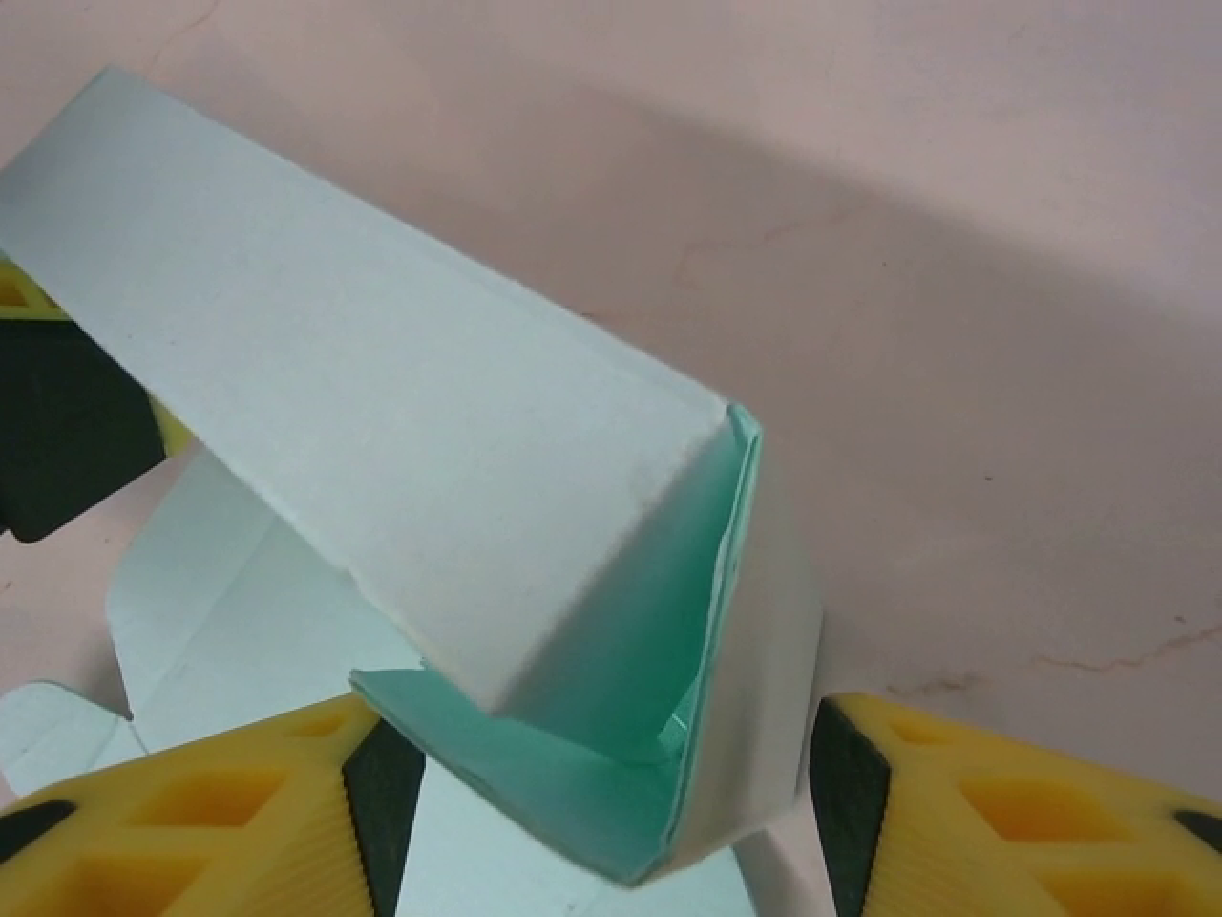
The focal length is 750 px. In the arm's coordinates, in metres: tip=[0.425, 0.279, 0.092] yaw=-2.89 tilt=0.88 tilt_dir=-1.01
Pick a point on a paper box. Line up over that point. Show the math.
Paper box: at (461, 463)
Spot straight below the gripper: (618, 727)
Gap right in the image ~ -0.008 m
Gap up in the image ~ 0.026 m
Image right, in the arm's axes = (cos(yaw), sin(yaw)) = (cos(-2.89), sin(-2.89)) = (-0.969, -0.249)
Image up, in the arm's axes = (-sin(yaw), cos(yaw)) = (0.249, -0.969)
Move = gap right * image right + gap up * image up = -0.008 * (-0.969, -0.249) + 0.026 * (0.249, -0.969) = (0.014, -0.023) m
New position = tip + move = (0.425, 0.279) + (0.014, -0.023) = (0.439, 0.256) m
Length of the move = sqrt(0.014**2 + (-0.023)**2) = 0.027 m
Lined up to begin with (within 0.02 m)? 0.027 >= 0.02, so no
